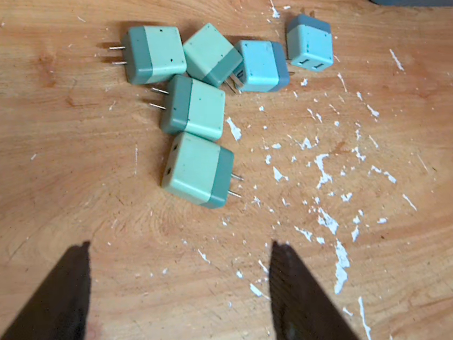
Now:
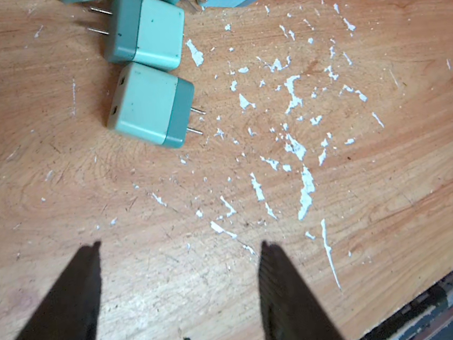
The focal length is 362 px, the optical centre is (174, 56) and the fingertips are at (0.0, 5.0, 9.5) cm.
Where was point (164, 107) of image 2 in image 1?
[209, 170]
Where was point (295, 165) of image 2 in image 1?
[328, 239]
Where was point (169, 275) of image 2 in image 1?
[213, 330]
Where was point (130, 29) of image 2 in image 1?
[183, 104]
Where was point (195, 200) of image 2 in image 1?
[235, 260]
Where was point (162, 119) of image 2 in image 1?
[207, 180]
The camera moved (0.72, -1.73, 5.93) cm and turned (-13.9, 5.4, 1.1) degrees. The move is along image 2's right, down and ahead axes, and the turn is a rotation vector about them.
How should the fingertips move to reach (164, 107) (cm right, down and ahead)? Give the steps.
Same point in image 1: (209, 170)
Lens distortion: small, but non-square pixels can throw off triangulation
Depth ≈ 22.2 cm
Right of the camera ≈ -0.6 cm
Down from the camera ≈ 2.9 cm
Offset = (right, down, depth) - fingertips = (-0.6, 2.9, 22.2) - (0.0, 5.0, 9.5) = (-0.6, -2.1, 12.7) cm
Would the fingertips close on that exact spot? no
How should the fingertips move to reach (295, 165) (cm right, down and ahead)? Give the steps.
Same point in image 1: (328, 239)
Lens distortion: small, but non-square pixels can throw off triangulation
Depth ≈ 29.1 cm
Right of the camera ≈ 9.7 cm
Down from the camera ≈ 8.2 cm
Offset = (right, down, depth) - fingertips = (9.7, 8.2, 29.1) - (0.0, 5.0, 9.5) = (9.7, 3.2, 19.6) cm
Would the fingertips close on that exact spot? no
